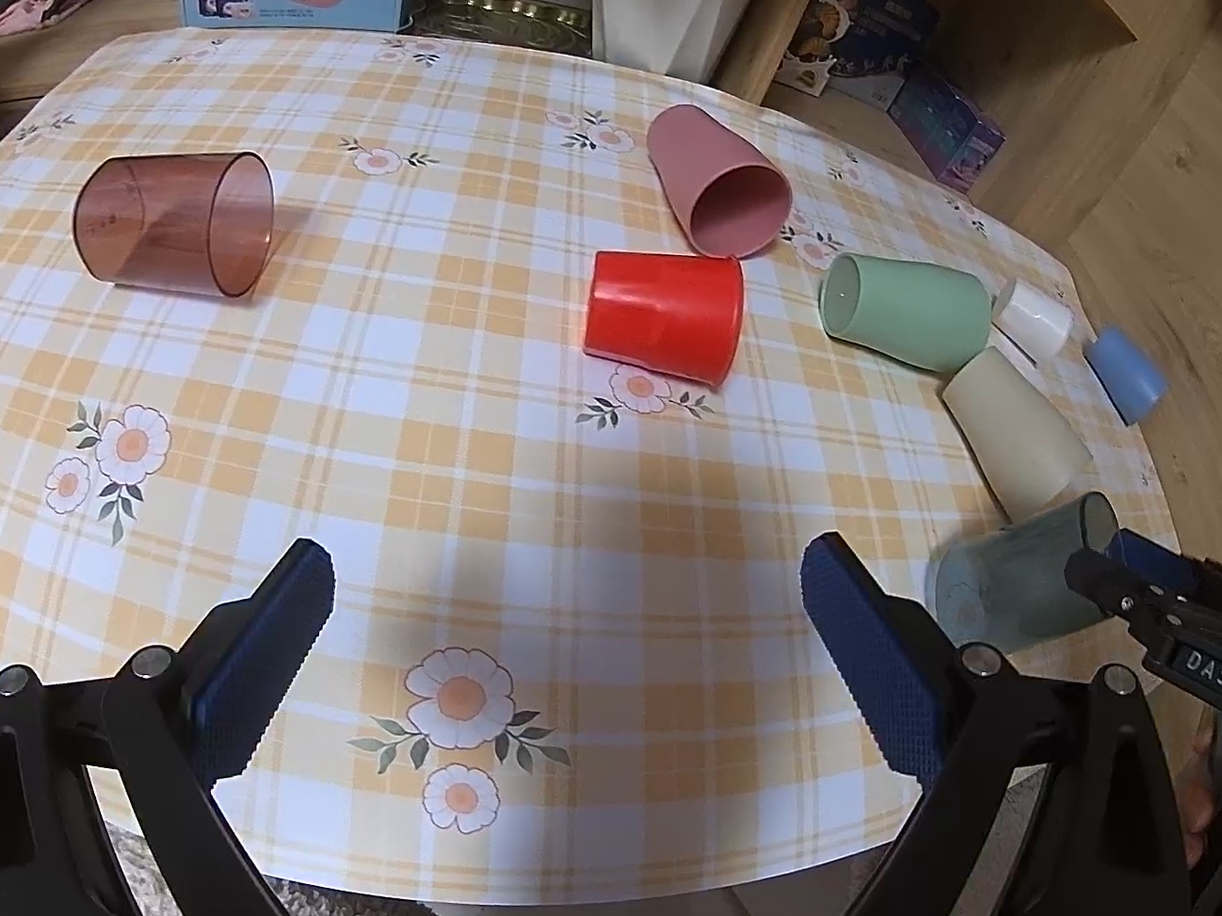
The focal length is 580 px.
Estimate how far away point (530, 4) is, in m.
0.612
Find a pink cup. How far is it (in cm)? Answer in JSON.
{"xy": [716, 162], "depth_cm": 31.2}
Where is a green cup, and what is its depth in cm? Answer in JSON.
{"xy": [925, 314], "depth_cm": 30.4}
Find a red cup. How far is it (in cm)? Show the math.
Location: (659, 311)
Endpoints: (588, 306), (741, 325)
Size in the image = √((741 - 588)² + (325 - 306)²) = 154 px
Real size ≈ 6.8 cm
Depth = focal length × real size / size in the image = 580 × 6.8 / 154 = 25.6 cm
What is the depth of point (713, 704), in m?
0.199
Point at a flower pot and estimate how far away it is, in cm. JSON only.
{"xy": [669, 0], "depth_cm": 42.8}
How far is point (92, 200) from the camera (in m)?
0.200
